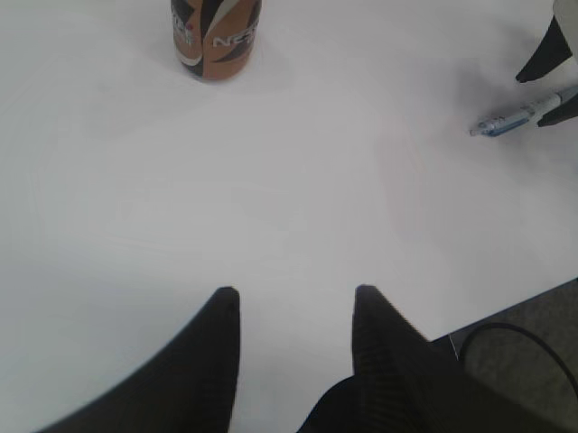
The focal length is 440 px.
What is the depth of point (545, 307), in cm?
109.7
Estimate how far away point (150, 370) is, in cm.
7.9
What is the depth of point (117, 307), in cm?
30.1
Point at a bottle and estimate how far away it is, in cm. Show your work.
Pixel: (213, 31)
Endpoints: (174, 40), (253, 40)
Span in pixels = 253 - 174 = 79 px
Physical span ≈ 5.3 cm
Distance = focal length × physical span / span in pixels = 440 × 5.3 / 79 = 29.5 cm
